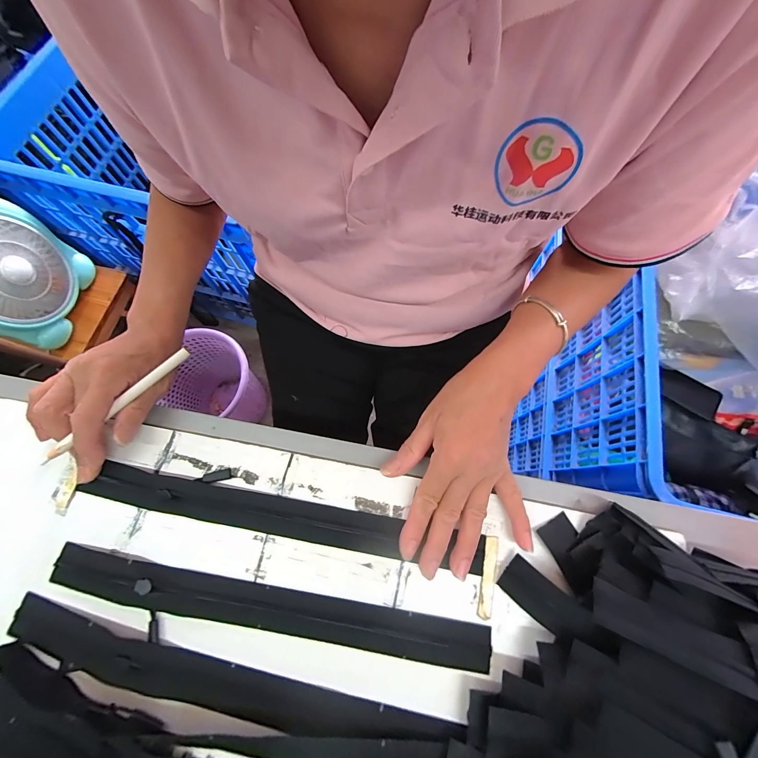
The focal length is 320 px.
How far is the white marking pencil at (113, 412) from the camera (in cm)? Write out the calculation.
Opposite edges: (45, 461), (188, 351)
Actual span across the view ≈ 15.7 cm
Span in the image = √((188 - 45)² + (461 - 351)²) = 180 px
Depth = focal length · actual span / span in the image = 320 · 15.7 / 180 = 27.9 cm
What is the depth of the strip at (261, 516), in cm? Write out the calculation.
Opposite edges: (96, 480), (399, 539)
Actual span across the view ≈ 26.4 cm
Span in the image = √((399 - 96)² + (539 - 480)²) = 309 px
Depth = focal length · actual span / span in the image = 320 · 26.4 / 309 = 27.3 cm
